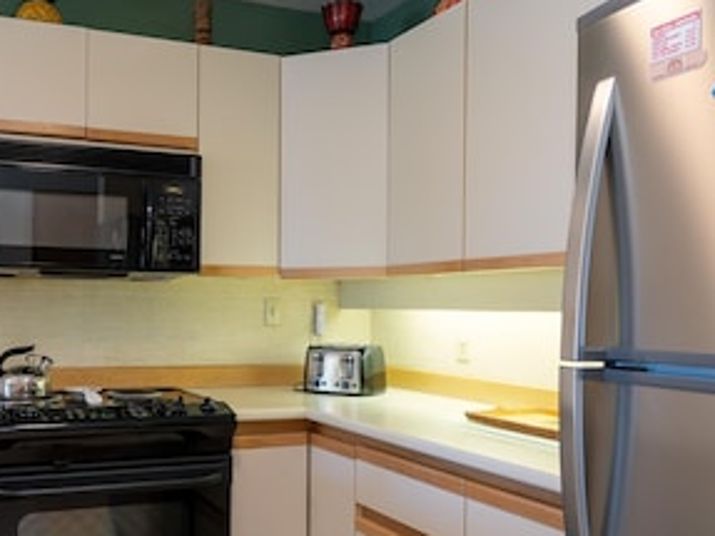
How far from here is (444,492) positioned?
1.79 meters

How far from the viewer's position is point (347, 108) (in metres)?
2.65

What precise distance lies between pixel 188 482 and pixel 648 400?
1354mm

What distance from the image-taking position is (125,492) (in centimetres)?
200

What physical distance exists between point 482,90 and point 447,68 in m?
0.20

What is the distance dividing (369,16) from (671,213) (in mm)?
2324

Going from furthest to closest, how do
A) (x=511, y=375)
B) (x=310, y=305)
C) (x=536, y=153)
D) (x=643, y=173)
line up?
(x=310, y=305) > (x=511, y=375) > (x=536, y=153) > (x=643, y=173)

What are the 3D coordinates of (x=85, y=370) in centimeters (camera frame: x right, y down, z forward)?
(-98, 37, 255)

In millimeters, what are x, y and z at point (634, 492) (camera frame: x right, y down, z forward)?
(400, 337, 1194)

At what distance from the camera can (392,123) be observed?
2594 mm

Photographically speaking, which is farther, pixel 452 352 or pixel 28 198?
pixel 452 352

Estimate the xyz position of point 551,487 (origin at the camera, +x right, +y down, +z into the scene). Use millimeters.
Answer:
(356, 420, 1493)

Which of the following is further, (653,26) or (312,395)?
(312,395)

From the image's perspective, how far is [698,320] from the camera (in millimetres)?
1124

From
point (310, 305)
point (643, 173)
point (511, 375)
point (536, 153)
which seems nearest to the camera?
point (643, 173)

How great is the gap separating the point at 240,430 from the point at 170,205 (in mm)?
738

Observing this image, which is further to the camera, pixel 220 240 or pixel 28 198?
pixel 220 240

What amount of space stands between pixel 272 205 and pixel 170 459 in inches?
38.7

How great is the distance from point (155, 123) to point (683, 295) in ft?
5.80

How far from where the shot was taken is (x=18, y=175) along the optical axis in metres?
2.10

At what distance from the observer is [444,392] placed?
2714 mm

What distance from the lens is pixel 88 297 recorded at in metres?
2.58

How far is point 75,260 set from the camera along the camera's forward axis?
7.16 ft
